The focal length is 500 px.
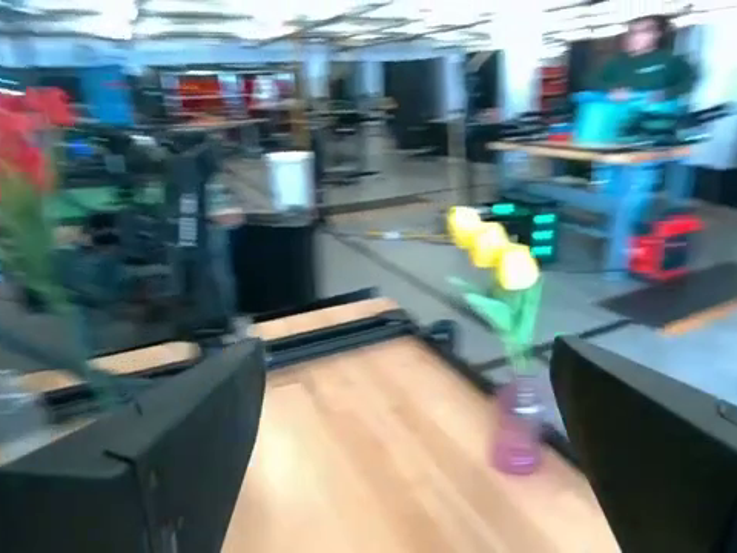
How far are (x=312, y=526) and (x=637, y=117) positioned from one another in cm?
343.8

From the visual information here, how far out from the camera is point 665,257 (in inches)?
122.70

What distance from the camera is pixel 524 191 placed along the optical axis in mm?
3627

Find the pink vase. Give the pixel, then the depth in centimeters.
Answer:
[516,423], 60.6 centimeters

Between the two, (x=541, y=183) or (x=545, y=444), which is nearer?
(x=545, y=444)

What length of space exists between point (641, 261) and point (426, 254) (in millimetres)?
1450

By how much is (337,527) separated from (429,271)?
9.816 ft

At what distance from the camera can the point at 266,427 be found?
71.6 cm

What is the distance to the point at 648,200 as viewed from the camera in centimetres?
326.2

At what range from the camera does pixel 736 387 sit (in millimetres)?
2034

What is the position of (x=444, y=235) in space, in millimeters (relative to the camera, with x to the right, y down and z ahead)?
(640, -345, 4194)

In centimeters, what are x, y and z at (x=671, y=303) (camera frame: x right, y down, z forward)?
(170.7, 15.0, 278.5)

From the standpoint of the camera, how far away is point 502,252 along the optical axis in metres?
0.465

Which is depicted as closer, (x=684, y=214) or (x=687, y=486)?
(x=687, y=486)

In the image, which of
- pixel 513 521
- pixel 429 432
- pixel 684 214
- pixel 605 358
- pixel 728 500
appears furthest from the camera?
pixel 684 214

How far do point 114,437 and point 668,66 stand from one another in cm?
395.7

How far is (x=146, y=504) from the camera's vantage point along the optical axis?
0.058m

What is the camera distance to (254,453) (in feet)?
2.186
